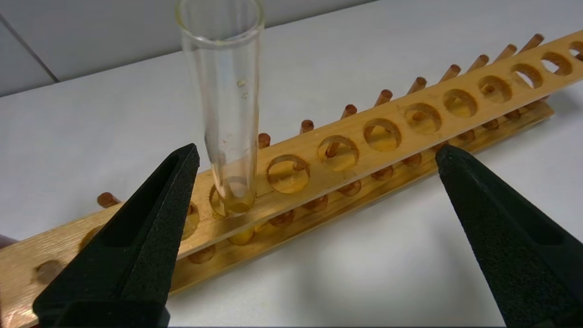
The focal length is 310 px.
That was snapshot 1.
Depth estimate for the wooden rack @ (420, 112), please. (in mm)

189

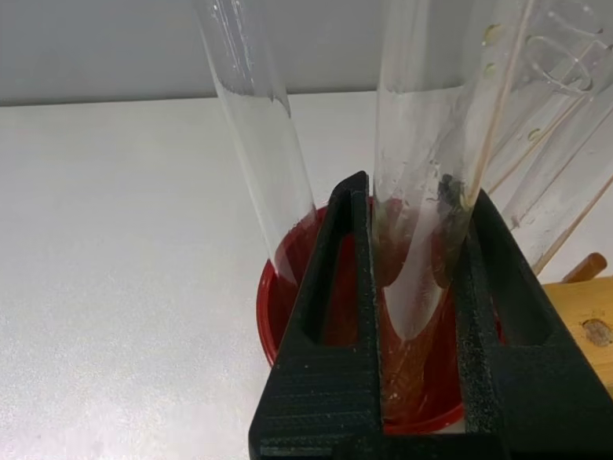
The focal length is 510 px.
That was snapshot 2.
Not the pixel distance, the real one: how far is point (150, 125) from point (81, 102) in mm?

49

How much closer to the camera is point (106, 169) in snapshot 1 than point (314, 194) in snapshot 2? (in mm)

47

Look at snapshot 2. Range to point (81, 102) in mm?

329

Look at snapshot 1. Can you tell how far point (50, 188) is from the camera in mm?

234

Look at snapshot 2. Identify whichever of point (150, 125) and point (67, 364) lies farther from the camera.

point (150, 125)

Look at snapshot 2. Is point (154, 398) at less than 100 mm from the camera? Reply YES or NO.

NO

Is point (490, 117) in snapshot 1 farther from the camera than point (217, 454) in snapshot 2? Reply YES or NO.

NO

